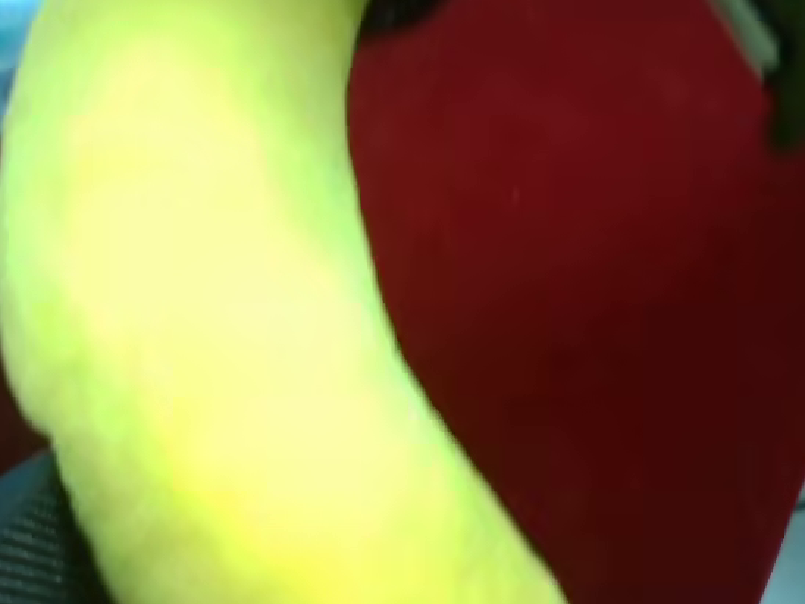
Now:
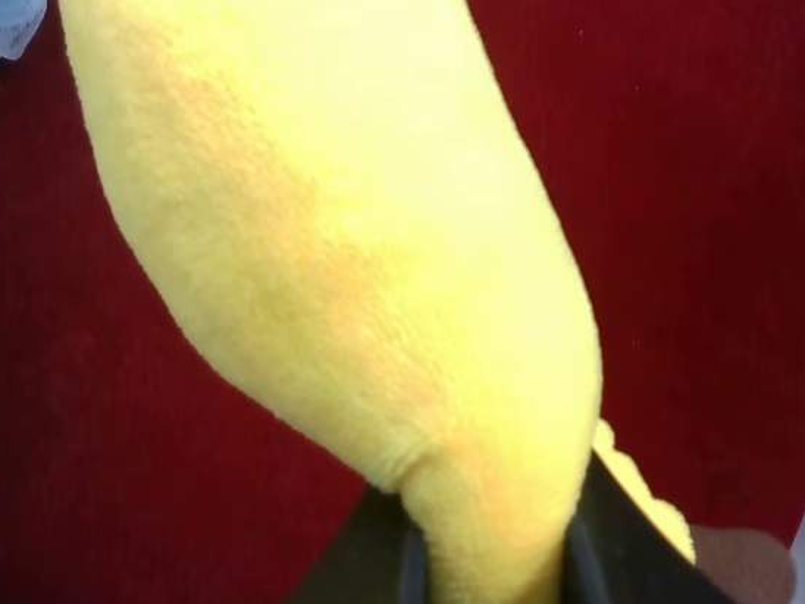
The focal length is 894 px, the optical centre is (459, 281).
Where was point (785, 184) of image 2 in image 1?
[774, 171]
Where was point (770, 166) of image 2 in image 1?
[759, 156]
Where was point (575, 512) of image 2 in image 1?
moved
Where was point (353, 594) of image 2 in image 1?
on the gripper
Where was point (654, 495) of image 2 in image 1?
moved
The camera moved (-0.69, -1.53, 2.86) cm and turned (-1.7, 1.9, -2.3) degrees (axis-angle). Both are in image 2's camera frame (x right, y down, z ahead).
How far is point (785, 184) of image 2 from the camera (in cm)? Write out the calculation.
Match in image 1: (774, 171)
Lens distortion: small
Without the rotation = (774, 171) rotated by (1.7, -1.9, 2.3) degrees = (747, 157)
Shift in x = 747 - 785 = -38 px
Pixels from centre = 747 - 459 = 288 px
Depth = (focal length * move right - pixels from centre * move ahead) / shift = (894 * (-0.69) - 288 * 2.86) / (-38) = (-616.86 - 823.68) / (-38) = -1440.54 / (-38) = 37.9 cm
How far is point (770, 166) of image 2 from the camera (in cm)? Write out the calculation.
Match in image 1: (759, 156)
Lens distortion: small
Without the rotation = (759, 156) rotated by (1.7, -1.9, 2.3) degrees = (733, 142)
Shift in x = 733 - 770 = -37 px
Pixels from centre = 733 - 459 = 274 px
Depth = (focal length * move right - pixels from centre * move ahead) / shift = (894 * (-0.69) - 274 * 2.86) / (-37) = (-616.86 - 783.64) / (-37) = -1400.5 / (-37) = 37.9 cm
